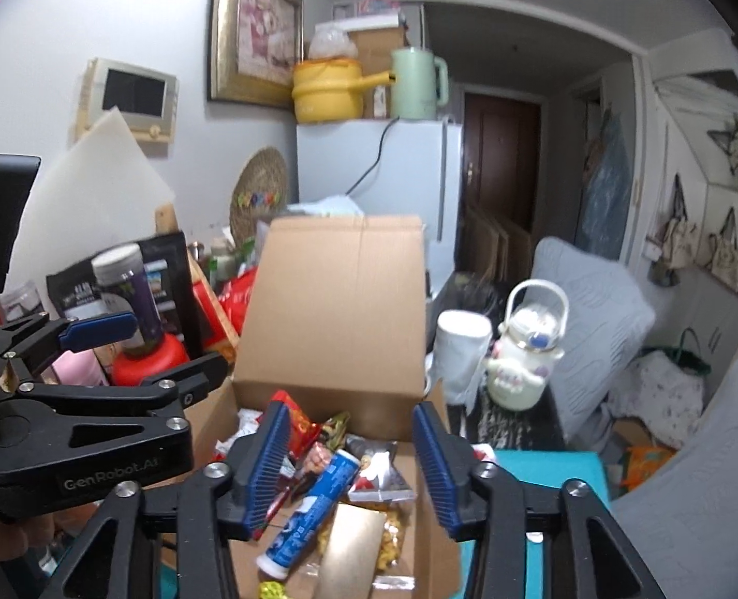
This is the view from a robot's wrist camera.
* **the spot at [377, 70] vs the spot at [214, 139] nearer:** The spot at [214, 139]
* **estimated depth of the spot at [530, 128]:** 2.904 m
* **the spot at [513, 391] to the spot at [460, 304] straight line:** 0.251 m
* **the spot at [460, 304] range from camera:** 0.622 m
